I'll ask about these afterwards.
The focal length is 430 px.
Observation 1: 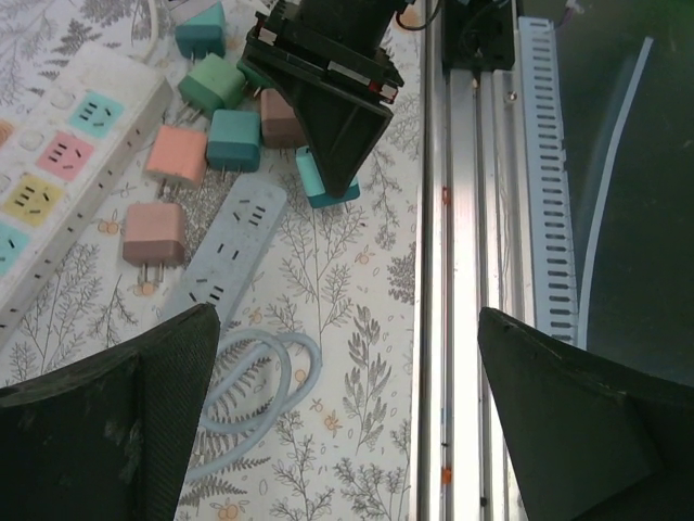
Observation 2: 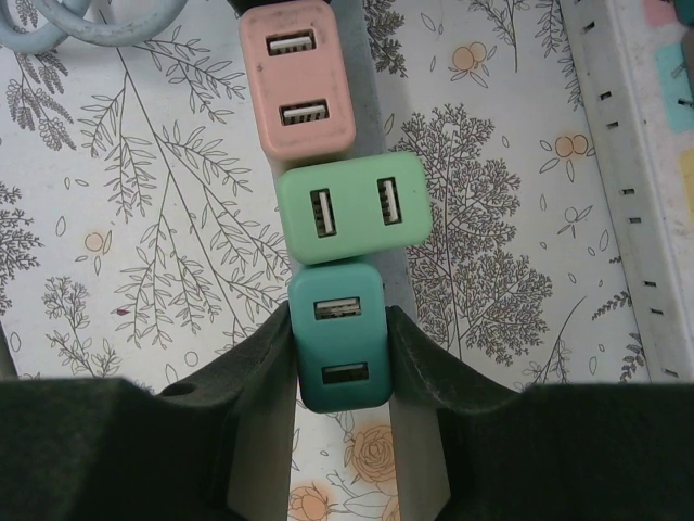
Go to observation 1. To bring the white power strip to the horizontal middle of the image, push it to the right.
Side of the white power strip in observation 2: right.
